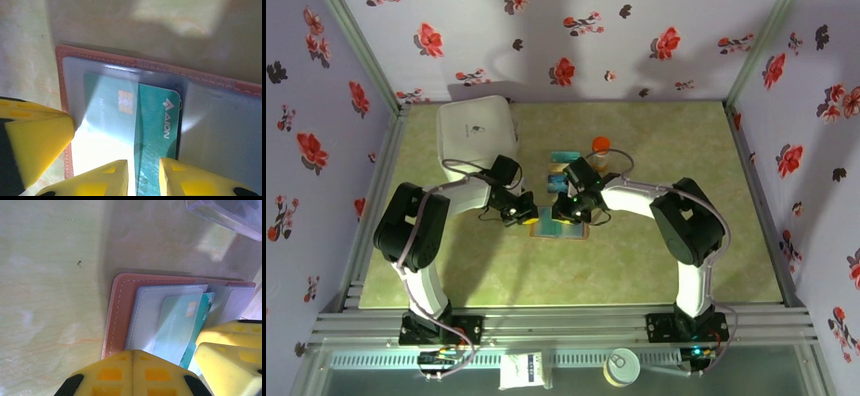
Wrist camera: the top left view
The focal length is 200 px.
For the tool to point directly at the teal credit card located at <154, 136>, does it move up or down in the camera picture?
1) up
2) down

1)

